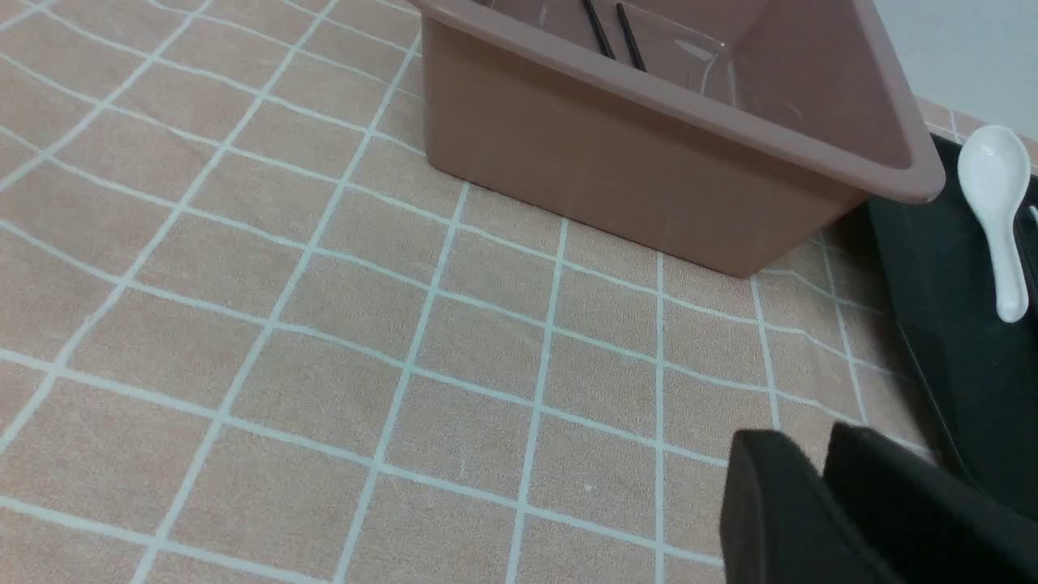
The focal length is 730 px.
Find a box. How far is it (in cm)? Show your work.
Pixel: (617, 154)
Edge pixels: (425, 138), (930, 138)
Size in pixels = 930 - 425 = 505 px
True size ≈ 20.4 cm
Distance from the camera = focal length · true size / size in pixels = 730 · 20.4 / 505 = 29.5 cm
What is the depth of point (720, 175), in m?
0.282
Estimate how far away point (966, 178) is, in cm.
46.1
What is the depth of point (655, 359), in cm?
28.8
